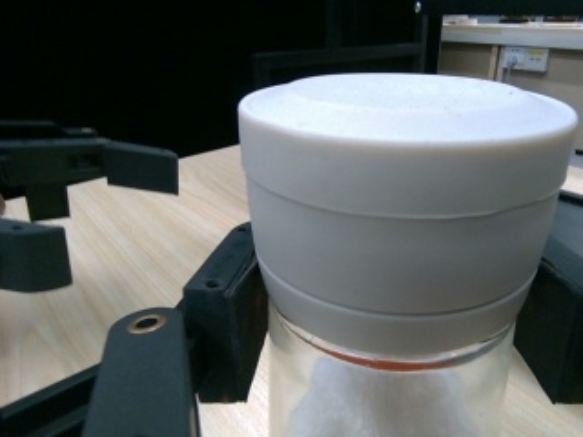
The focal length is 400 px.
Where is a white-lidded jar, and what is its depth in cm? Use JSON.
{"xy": [405, 166], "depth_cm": 4.8}
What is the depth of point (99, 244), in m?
0.36
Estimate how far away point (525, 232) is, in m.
0.06
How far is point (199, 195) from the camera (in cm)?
45.1
